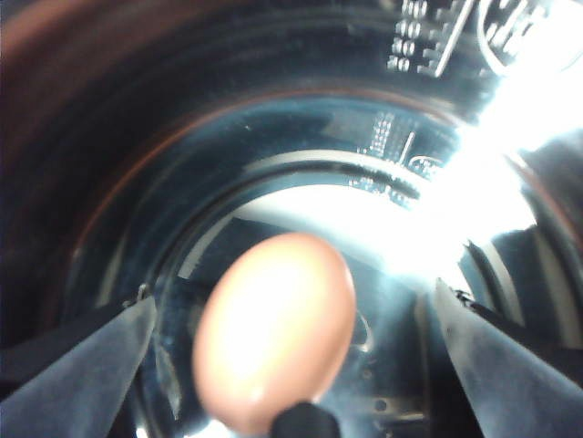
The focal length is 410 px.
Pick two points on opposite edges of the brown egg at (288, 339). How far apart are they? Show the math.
True size ≈ 4.1 cm
Edges: (208, 300), (340, 365)
Apparent size = sqrt((340 - 208)^2 + (365 - 300)^2) = 147 px
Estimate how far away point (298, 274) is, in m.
0.108
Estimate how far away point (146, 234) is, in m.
0.157
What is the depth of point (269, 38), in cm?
12.9
